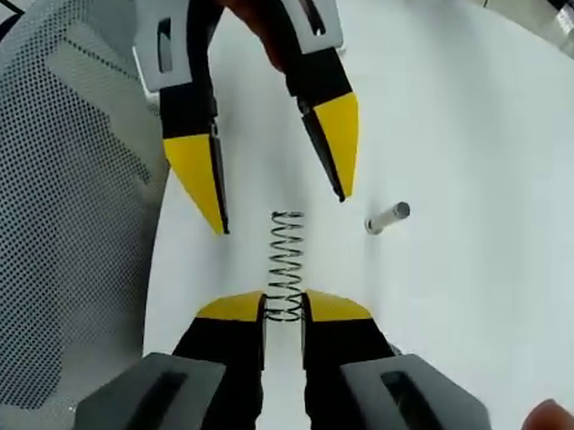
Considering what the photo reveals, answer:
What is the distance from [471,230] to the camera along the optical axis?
22.5cm

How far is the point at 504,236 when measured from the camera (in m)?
0.224

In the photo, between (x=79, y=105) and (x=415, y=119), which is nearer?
(x=79, y=105)

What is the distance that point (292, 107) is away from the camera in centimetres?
24.6

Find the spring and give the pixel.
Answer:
[286,251]

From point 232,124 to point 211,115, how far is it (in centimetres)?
14.4

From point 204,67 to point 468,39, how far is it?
41.2 centimetres

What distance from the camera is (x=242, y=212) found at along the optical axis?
0.735 feet

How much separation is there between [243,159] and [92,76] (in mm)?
157

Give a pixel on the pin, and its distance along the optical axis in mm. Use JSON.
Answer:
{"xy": [387, 218], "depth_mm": 181}

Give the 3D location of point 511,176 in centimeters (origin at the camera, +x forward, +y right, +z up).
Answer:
(23.8, 26.1, 3.2)

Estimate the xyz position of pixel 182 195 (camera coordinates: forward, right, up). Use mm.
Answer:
(226, -90, 15)

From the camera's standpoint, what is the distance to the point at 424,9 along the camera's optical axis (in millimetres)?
293

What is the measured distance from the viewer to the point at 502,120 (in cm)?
25.4

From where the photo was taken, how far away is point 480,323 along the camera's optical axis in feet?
0.673

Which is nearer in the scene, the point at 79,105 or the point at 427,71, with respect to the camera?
the point at 79,105

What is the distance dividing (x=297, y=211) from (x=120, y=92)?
0.197 metres

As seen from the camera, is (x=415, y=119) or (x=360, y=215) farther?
(x=415, y=119)

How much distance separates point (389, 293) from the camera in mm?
212
